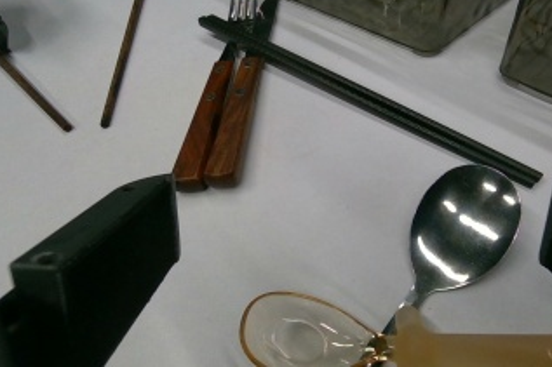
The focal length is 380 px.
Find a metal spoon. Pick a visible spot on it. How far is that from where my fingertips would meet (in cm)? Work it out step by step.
Where the fingertips would meet: pixel (350, 180), depth ≈ 11.2 cm
Metal spoon: pixel (464, 226), depth ≈ 14.1 cm
Ahead = object depth − fingertip depth = 14.1 − 11.2 = 2.9 cm
Right of the fingertips ≈ 4.5 cm
Down from the fingertips ≈ 1.9 cm
Total distance = √(ahead² + right² + down²) = √(2.9² + 4.5² + 1.9²) = 5.7 cm
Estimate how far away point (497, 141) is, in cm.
18.0
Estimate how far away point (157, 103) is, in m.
0.233
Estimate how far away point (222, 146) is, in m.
0.182
